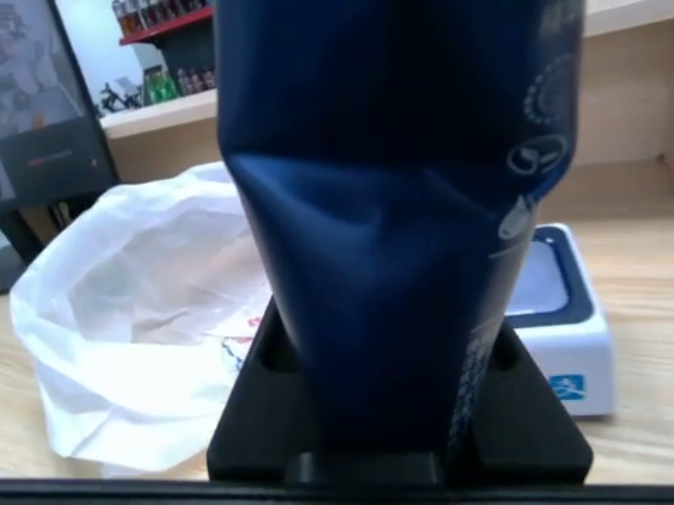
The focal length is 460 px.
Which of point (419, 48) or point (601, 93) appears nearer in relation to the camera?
point (419, 48)

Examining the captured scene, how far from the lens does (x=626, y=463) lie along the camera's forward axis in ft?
0.767

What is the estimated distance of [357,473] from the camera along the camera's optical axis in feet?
0.207

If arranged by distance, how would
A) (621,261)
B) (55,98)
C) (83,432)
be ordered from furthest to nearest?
1. (55,98)
2. (621,261)
3. (83,432)

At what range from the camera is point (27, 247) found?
0.769 m

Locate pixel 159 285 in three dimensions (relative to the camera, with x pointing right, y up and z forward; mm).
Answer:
(-192, -36, 498)

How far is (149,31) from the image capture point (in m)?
2.371

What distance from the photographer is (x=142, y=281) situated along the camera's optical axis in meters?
0.485

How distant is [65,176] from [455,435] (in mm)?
746

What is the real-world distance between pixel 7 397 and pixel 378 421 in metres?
0.513

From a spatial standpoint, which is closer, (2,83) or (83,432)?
(83,432)

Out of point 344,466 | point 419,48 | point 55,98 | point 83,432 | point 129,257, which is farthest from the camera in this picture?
point 55,98

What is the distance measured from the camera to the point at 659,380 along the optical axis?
26.8 cm

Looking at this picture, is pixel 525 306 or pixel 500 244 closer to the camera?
pixel 500 244

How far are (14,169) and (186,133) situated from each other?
25.3 cm

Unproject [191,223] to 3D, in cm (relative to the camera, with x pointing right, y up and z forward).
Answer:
(-15.9, 3.1, 50.5)

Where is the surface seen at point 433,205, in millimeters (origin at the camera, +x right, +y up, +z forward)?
(10, 5, 49)

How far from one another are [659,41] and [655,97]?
0.055 metres

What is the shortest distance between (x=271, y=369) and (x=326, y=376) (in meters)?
0.023

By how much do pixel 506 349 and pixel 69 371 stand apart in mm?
353

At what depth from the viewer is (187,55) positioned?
2380mm

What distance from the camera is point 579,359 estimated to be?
24.4 centimetres

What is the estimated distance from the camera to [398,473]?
0.063 m
